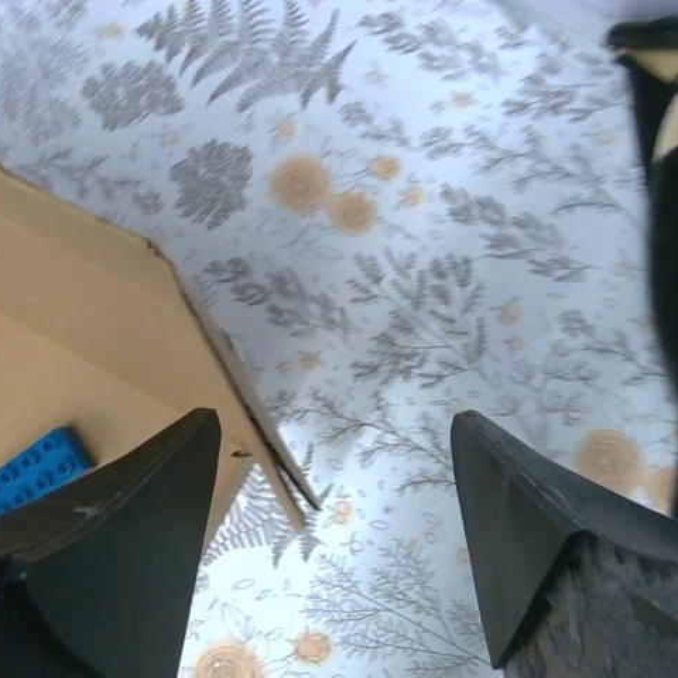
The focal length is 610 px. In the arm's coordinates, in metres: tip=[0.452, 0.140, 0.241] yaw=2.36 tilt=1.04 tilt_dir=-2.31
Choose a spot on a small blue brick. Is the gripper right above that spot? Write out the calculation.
Small blue brick: pixel (55, 459)
Going straight down, the gripper lands at: (365, 438)
Error right in the image ~ -0.187 m
Error up in the image ~ -0.013 m
Image right, in the arm's axes = (cos(yaw), sin(yaw)) = (cos(2.36), sin(2.36)) = (-0.710, 0.704)
Image up, in the arm's axes = (-sin(yaw), cos(yaw)) = (-0.704, -0.710)
Move = error right * image right + error up * image up = -0.187 * (-0.710, 0.704) + (-0.013) * (-0.704, -0.710) = (0.142, -0.122) m
New position = tip + move = (0.452, 0.140) + (0.142, -0.122) = (0.594, 0.018) m
Length of the move = sqrt(0.142**2 + (-0.122)**2) = 0.187 m
Lined up (within 0.02 m)? 0.187 >= 0.02, so no
